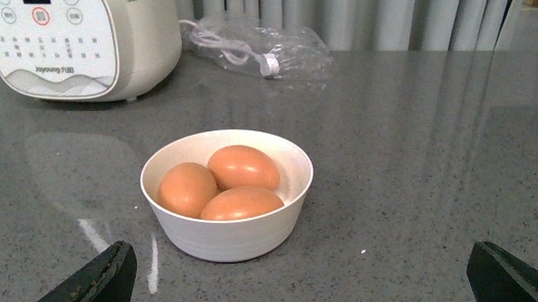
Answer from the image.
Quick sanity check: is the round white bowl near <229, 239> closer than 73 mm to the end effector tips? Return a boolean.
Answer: false
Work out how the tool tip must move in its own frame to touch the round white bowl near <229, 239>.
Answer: left by 27 mm, down by 96 mm and forward by 116 mm
